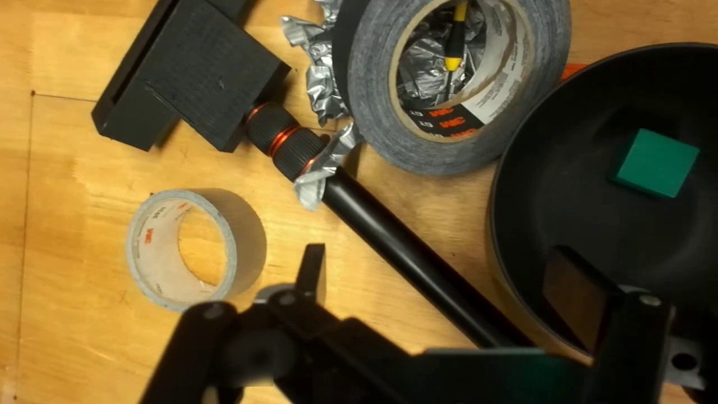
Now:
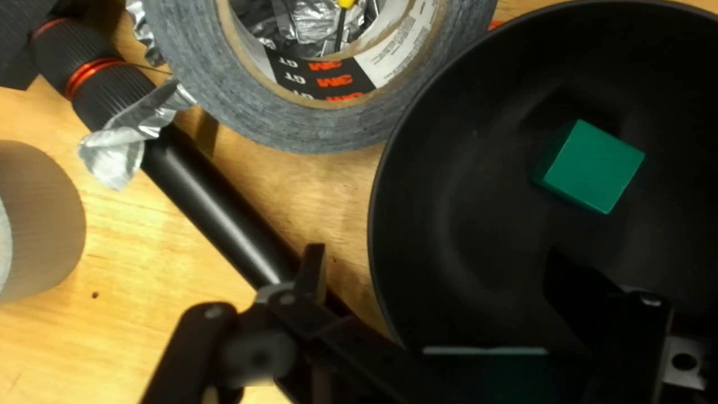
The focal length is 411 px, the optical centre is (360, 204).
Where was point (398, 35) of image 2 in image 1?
[495, 85]
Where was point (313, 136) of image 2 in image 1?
[442, 162]
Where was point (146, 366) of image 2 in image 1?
hidden
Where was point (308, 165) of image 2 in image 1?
[427, 184]
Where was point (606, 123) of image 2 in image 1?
[665, 128]
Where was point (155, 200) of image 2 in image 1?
[315, 220]
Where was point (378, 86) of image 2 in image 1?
[486, 123]
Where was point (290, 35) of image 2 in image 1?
[415, 94]
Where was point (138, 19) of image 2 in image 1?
[315, 97]
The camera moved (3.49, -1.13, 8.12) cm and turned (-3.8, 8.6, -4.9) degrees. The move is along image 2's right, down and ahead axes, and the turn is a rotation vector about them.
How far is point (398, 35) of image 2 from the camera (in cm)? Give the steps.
Same point in image 1: (495, 85)
Lens distortion: small
Without the rotation = (495, 85) rotated by (3.8, -8.6, 4.9) degrees = (442, 69)
Shift in x = 442 − 398 = 44 px
Pixels from centre = 442 − 360 = 82 px
Depth = (focal length × move right − pixels from centre × move ahead) / shift = (411 × 3.49 − 82 × 8.12) / 44 = (1434.39 − 665.84) / 44 = 768.55 / 44 = 17.5 cm
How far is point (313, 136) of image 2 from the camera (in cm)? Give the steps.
Same point in image 1: (442, 162)
Lens distortion: small
Without the rotation = (442, 162) rotated by (3.8, -8.6, 4.9) degrees = (384, 140)
Shift in x = 384 − 313 = 71 px
Pixels from centre = 384 − 360 = 24 px
Depth = (focal length × move right − pixels from centre × move ahead) / shift = (411 × 3.49 − 24 × 8.12) / 71 = (1434.39 − 194.88) / 71 = 1239.51 / 71 = 17.5 cm
